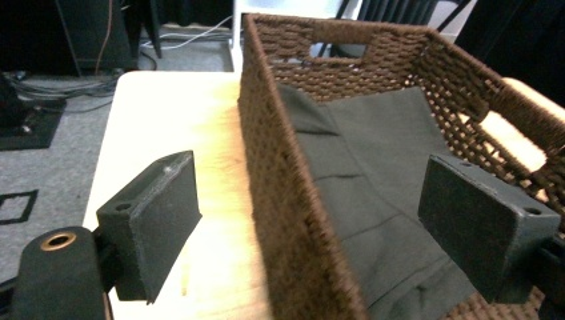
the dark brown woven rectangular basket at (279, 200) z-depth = 20.4 cm.
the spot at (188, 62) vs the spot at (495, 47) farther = The spot at (188, 62).
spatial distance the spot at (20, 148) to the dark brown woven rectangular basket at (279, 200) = 134.2 cm.
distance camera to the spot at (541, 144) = 26.9 cm.
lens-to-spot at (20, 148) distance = 109.7 cm.
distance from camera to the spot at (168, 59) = 169.5 cm.
